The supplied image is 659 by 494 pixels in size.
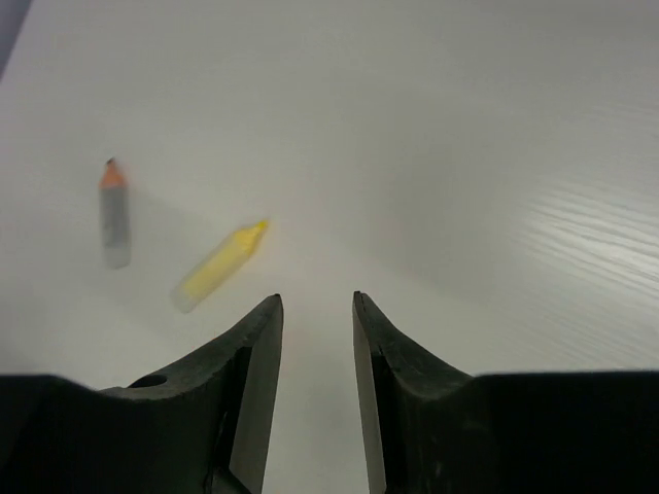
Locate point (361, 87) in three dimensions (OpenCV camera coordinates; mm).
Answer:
(22, -119, 299)

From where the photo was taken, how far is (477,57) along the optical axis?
0.270m

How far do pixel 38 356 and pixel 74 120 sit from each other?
237 millimetres

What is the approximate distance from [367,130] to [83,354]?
31.9 cm

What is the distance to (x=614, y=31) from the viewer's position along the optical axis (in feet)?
0.793

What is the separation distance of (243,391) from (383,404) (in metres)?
0.033

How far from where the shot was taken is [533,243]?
0.801 ft

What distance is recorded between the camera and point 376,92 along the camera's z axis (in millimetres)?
294

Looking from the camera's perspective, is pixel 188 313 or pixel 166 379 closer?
pixel 166 379

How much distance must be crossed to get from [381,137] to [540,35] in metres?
0.118

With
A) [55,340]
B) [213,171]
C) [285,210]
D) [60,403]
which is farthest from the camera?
[55,340]

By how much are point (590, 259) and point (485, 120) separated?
107 mm

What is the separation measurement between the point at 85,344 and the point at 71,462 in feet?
1.290

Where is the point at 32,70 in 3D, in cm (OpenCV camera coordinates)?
(-33.2, -20.0, 44.7)

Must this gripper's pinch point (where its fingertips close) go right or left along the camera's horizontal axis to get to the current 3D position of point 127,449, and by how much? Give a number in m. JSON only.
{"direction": "left", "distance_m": 0.018}

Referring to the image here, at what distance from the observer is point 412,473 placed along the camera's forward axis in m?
0.059

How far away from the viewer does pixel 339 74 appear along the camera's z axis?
307 mm

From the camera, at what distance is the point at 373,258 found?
280mm

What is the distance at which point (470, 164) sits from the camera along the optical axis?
0.264m

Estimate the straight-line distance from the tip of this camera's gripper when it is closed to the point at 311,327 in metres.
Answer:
0.146

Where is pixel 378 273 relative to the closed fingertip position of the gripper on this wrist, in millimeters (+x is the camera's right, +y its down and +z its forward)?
(37, -3, 128)

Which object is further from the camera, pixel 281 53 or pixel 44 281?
pixel 44 281

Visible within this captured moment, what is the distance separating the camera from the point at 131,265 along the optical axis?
0.360 meters

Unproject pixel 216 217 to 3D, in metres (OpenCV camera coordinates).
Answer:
(-0.094, -0.026, 0.332)

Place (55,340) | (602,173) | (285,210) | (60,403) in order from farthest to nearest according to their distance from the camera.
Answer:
1. (55,340)
2. (285,210)
3. (602,173)
4. (60,403)

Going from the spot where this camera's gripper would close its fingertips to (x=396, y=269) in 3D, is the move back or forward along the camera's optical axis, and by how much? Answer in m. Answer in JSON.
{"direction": "forward", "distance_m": 0.124}

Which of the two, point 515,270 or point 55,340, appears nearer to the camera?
point 515,270
